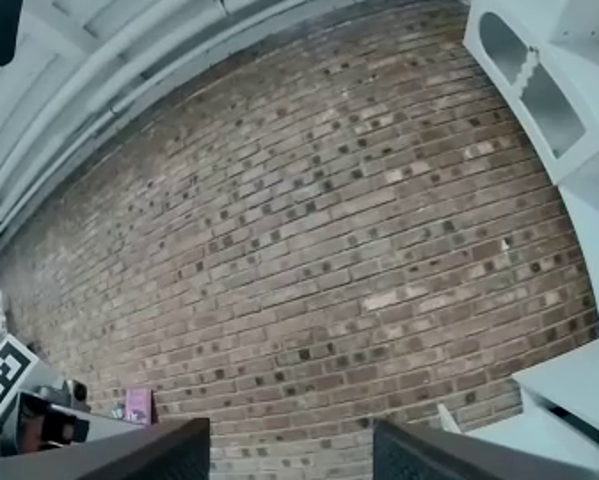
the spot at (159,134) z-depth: 139.7 centimetres
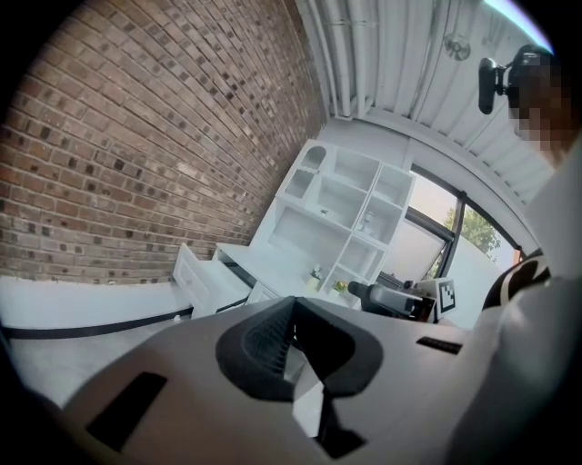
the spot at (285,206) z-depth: 141.8 centimetres
